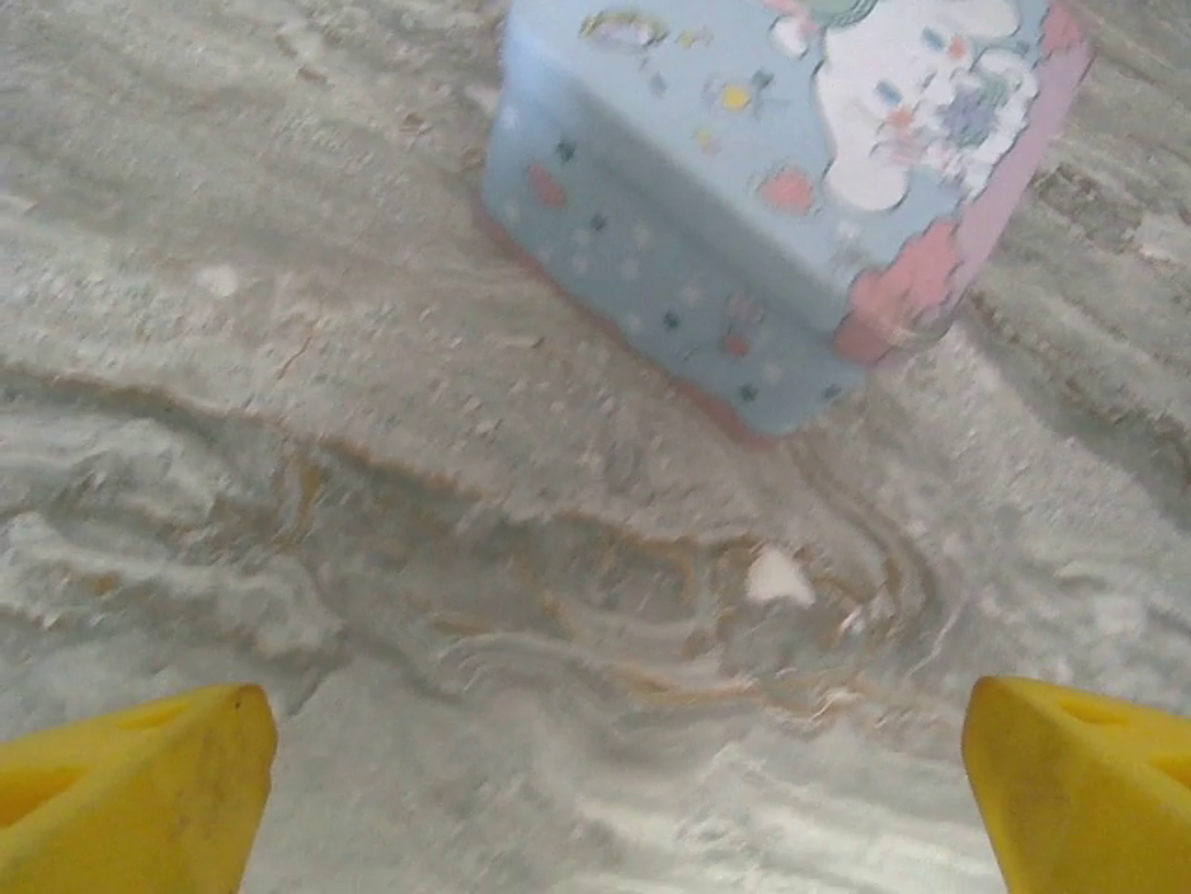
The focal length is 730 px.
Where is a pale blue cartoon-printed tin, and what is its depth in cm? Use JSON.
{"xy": [775, 187], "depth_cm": 17.1}
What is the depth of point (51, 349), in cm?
18.0
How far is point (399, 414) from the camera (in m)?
0.20
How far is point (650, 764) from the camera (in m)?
0.19
